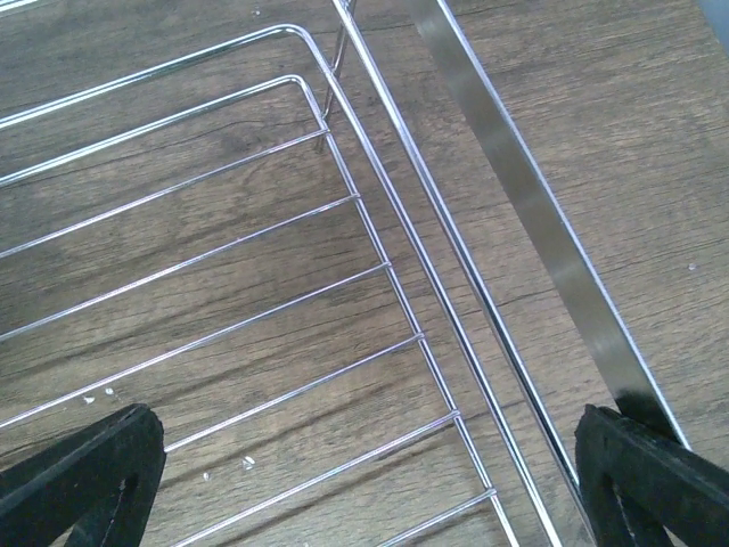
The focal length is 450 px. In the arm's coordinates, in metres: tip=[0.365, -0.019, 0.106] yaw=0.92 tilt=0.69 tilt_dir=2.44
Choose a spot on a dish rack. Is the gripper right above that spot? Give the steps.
Dish rack: pixel (271, 33)
Going straight down, the gripper lands at: (360, 410)
Offset right in the image ≈ -0.035 m
Offset up in the image ≈ 0.132 m
Image right, in the arm's axes = (cos(yaw), sin(yaw)) = (cos(0.92), sin(0.92)) = (0.606, 0.796)
Image up, in the arm's axes = (-sin(yaw), cos(yaw)) = (-0.796, 0.606)
Move = offset right * image right + offset up * image up = -0.035 * (0.606, 0.796) + 0.132 * (-0.796, 0.606) = (-0.126, 0.052) m
Target = tip + move = (0.365, -0.019) + (-0.126, 0.052) = (0.239, 0.033) m
Length of the move = sqrt((-0.126)^2 + 0.052^2) = 0.136 m
Lined up (within 0.02 m)? 0.136 >= 0.02, so no
